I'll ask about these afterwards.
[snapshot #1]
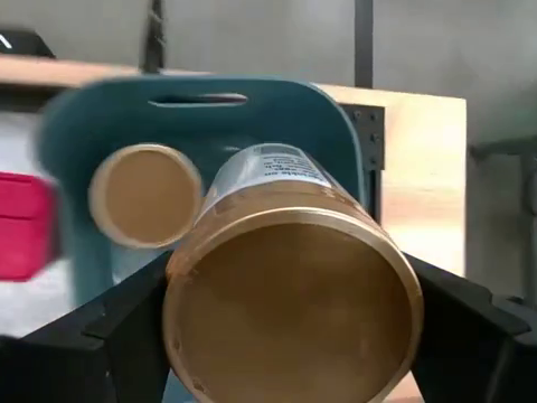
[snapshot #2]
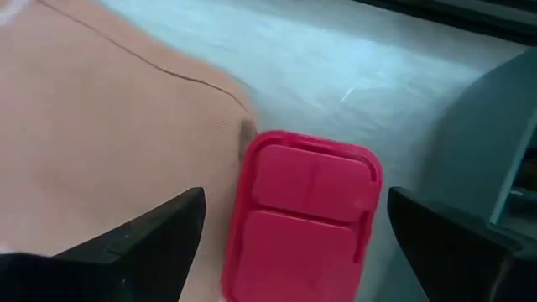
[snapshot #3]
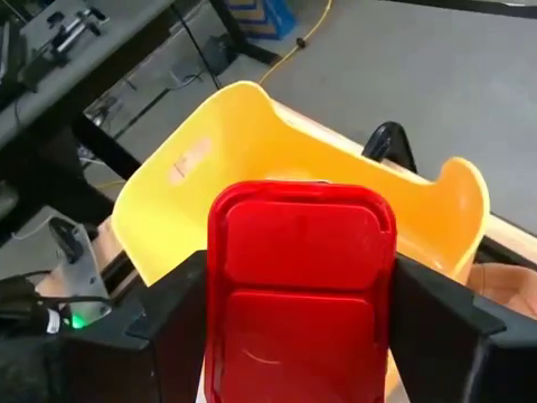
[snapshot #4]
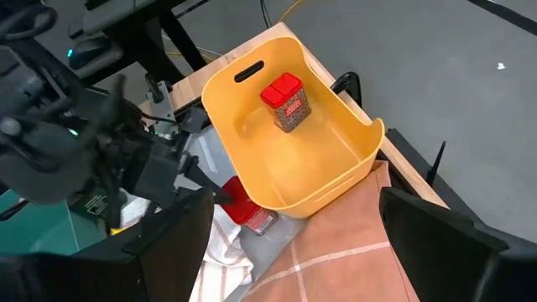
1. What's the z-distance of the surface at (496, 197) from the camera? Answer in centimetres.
Estimated at 106.2cm.
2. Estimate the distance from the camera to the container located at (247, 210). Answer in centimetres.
About 36.7cm.
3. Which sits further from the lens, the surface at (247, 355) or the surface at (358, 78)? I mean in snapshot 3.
The surface at (358, 78) is farther.
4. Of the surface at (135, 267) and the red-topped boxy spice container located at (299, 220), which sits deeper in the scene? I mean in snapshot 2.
The red-topped boxy spice container located at (299, 220) lies farther out.
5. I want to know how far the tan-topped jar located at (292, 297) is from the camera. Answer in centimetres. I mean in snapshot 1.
I'd say 8.2cm.
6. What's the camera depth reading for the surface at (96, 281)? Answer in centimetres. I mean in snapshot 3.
Looks like 44.0cm.
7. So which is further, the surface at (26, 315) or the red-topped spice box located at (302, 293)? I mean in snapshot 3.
That would be the surface at (26, 315).
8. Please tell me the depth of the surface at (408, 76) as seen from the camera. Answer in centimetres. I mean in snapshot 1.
It's 141.9cm away.
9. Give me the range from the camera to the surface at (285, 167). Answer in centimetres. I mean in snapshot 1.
The camera is 10.9cm from the surface at (285, 167).
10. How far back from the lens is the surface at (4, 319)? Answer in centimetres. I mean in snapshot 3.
Close to 32.6cm.
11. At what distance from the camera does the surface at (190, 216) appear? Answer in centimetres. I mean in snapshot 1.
It's about 22.9cm away.
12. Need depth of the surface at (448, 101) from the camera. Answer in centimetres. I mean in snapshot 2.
Around 17.7cm.
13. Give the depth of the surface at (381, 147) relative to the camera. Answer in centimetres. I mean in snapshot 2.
It's roughly 17.8cm from the lens.
